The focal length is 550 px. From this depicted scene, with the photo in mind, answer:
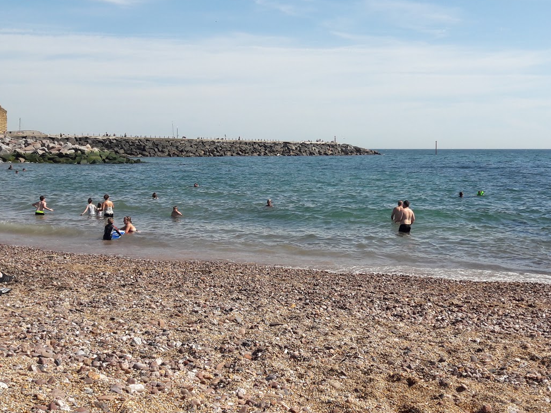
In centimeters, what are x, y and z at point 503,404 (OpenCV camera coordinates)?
(235, 204, 555)

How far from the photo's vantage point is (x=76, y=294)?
368 inches

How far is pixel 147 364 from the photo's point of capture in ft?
19.7

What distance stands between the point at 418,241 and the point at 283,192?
58.9 ft

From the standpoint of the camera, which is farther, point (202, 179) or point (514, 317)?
point (202, 179)

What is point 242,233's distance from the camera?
20294 mm

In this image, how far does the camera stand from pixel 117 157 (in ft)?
240

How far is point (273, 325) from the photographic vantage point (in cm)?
796

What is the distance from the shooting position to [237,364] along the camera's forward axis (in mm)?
6270

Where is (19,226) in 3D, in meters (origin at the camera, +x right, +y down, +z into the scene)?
(-9.79, 0.77, 21.78)

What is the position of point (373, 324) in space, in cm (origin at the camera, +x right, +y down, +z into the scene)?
(148, 178, 825)

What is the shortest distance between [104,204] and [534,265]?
16.5 m

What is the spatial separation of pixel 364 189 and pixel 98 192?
1799cm

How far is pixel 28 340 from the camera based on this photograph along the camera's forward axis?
643 centimetres

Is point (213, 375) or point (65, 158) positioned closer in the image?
point (213, 375)

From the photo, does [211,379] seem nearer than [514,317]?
Yes

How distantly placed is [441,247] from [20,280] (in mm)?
12175

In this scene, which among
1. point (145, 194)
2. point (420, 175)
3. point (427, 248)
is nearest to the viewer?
point (427, 248)

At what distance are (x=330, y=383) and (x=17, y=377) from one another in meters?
3.10

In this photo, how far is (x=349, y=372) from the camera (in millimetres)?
6291

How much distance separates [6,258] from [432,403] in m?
11.6

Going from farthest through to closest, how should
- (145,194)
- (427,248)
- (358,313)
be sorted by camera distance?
(145,194), (427,248), (358,313)

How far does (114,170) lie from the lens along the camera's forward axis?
191 feet
